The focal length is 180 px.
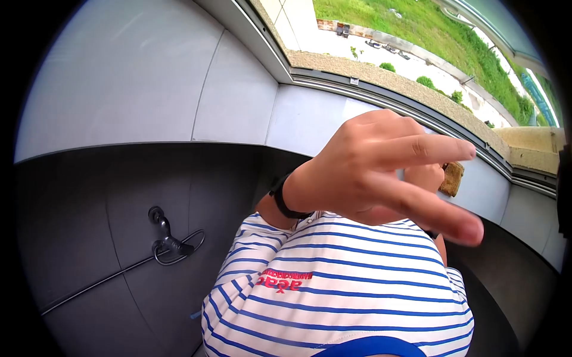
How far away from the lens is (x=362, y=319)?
13.1 cm

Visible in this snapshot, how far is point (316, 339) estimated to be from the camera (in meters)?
0.123

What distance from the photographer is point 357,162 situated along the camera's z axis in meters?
0.117

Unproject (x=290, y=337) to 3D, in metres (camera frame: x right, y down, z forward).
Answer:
(-0.002, 0.133, 0.128)

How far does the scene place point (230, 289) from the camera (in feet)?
0.602

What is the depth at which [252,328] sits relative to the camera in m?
0.140

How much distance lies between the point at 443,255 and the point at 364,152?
38.7 cm

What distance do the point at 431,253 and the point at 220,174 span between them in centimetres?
92.9

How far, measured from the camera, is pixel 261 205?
1.029ft

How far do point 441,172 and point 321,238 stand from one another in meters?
0.278

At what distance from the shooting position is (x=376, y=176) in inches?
4.15

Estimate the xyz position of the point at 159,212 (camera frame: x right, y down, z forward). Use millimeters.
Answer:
(-467, 74, 523)

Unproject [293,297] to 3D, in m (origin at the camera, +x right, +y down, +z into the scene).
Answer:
(0.001, 0.106, 0.162)

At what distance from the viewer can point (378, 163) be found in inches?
4.14

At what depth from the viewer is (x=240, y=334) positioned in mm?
134

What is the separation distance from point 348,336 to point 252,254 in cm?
16.0
